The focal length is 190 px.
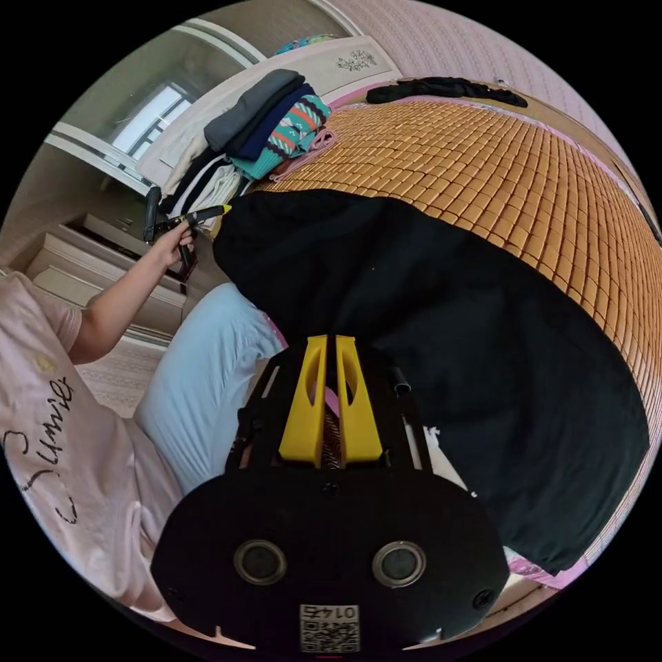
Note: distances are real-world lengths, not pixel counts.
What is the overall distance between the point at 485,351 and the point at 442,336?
1.95 inches

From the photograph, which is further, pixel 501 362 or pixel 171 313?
pixel 171 313

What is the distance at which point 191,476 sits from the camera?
0.733 ft

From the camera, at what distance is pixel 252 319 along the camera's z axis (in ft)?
1.342

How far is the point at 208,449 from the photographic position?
0.893 ft

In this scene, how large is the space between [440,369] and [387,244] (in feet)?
0.551

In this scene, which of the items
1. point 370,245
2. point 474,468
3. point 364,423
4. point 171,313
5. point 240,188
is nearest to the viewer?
point 364,423

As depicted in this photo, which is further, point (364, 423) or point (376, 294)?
point (376, 294)

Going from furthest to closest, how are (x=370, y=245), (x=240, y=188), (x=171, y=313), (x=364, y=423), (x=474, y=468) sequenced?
(x=171, y=313), (x=240, y=188), (x=370, y=245), (x=474, y=468), (x=364, y=423)

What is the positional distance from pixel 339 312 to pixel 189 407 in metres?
0.315

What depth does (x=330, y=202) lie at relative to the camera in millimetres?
298

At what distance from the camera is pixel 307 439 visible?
6.2cm

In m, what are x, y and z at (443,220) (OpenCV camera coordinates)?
(0.165, -0.175, 0.230)

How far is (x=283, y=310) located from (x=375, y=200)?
0.234m

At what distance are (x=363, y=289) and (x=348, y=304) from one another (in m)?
0.027

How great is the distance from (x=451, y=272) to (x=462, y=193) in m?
0.188

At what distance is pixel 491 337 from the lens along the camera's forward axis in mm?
158

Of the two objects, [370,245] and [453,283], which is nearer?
[453,283]

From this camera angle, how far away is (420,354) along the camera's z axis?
19.1cm

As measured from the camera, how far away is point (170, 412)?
256 mm

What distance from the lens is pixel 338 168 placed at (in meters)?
0.384

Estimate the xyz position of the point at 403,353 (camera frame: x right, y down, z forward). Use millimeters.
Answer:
(75, 17, 200)

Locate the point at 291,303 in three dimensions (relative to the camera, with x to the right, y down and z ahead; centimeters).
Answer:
(-6.5, -5.3, 29.2)
